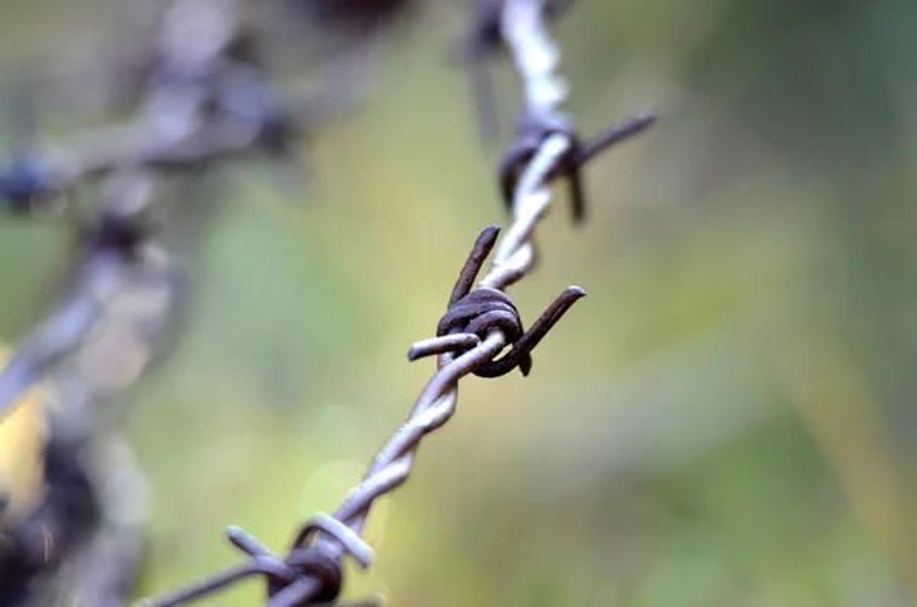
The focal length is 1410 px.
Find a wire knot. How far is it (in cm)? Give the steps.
Location: (489, 318)
Endpoints: (411, 347), (584, 295)
Apparent span = √((584 - 411)² + (347 - 295)²) = 181 px
Physical span ≈ 3.2 cm
Depth = focal length · physical span / apparent span = 1410 · 3.2 / 181 = 24.9 cm
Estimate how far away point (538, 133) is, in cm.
32.4
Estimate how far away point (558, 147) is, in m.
0.320
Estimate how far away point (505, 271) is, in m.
0.270
